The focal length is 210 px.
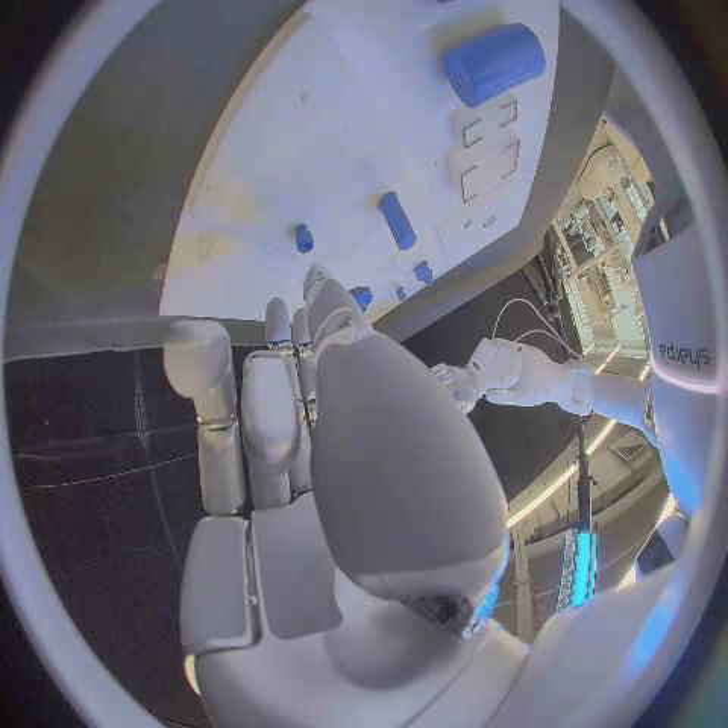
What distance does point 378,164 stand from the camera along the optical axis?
129 millimetres

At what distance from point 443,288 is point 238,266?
1.462ft

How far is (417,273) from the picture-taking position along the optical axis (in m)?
0.289

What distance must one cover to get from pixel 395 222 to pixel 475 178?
3.72 inches

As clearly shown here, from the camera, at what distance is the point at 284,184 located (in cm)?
11.6

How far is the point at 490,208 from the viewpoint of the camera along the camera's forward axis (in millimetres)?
213

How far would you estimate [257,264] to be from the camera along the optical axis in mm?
172

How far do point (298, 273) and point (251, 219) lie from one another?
0.090 metres

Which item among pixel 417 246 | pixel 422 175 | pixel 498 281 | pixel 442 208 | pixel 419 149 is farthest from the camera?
pixel 498 281

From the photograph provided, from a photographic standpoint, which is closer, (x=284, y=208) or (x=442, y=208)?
(x=284, y=208)

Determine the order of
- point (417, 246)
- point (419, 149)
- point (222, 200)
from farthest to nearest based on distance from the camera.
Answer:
1. point (417, 246)
2. point (419, 149)
3. point (222, 200)

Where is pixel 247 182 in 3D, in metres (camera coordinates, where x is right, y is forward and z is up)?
(-0.068, 0.099, 0.091)

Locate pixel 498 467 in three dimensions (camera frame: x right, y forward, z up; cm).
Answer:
(70.8, 82.9, -42.1)

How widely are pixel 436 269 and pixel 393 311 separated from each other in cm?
14.7

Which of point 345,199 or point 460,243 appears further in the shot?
point 460,243

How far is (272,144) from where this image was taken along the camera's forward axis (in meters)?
0.087

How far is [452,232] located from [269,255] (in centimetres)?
23.5

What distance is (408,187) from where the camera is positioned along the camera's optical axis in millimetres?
157

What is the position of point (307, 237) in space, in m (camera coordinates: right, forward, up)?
(-0.038, 0.142, 0.076)

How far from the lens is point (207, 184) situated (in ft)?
0.273

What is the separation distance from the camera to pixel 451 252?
11.55 inches

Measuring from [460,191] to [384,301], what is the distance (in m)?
0.230

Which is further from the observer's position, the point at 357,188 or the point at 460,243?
the point at 460,243
